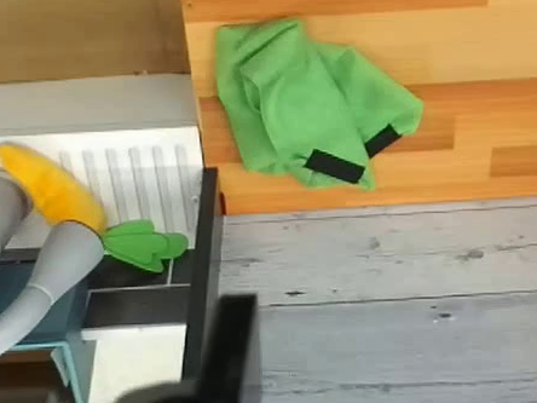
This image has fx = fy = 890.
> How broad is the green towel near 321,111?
0.145 m, roughly.
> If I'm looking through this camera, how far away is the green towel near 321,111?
I'd say 0.636 m.
